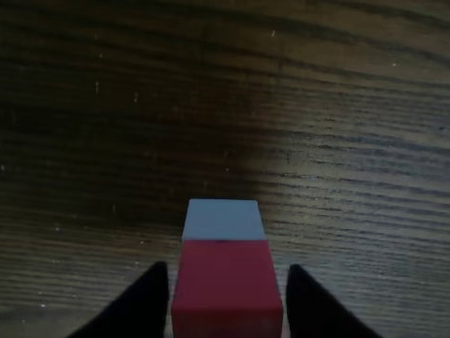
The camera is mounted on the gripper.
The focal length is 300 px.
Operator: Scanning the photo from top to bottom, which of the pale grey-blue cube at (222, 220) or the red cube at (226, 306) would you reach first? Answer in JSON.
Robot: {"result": "the pale grey-blue cube"}
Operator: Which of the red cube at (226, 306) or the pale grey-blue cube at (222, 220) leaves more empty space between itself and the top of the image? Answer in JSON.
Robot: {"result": "the red cube"}
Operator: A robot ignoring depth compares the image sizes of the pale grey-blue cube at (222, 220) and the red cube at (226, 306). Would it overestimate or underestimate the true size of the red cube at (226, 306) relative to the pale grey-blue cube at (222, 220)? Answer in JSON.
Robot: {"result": "overestimate"}
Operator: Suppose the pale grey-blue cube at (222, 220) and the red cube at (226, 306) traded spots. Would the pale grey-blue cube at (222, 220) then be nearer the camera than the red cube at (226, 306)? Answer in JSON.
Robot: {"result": "yes"}
